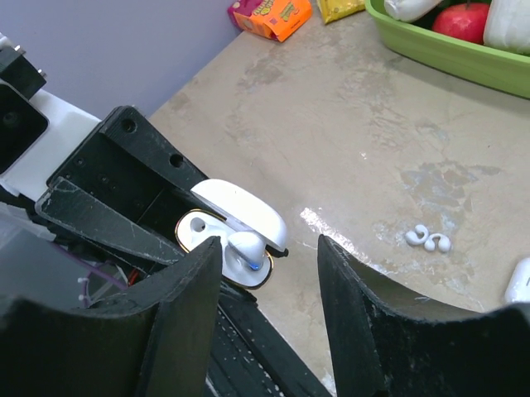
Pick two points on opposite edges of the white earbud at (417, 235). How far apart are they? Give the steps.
Physical span: about 2.7 cm
Opposite edges: (408, 242), (427, 229)
Span in the image = sqrt((427 - 408)^2 + (242 - 229)^2) = 23 px
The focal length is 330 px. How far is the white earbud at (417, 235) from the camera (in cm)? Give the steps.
Distance from the camera = focal length * physical span / span in the image = 330 * 2.7 / 23 = 38.7 cm
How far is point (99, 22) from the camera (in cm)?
56.8
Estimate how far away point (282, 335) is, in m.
0.400
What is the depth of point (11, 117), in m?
0.157
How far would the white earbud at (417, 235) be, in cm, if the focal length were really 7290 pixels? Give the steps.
Distance from the camera = focal length * physical span / span in the image = 7290 * 2.7 / 23 = 855.8 cm
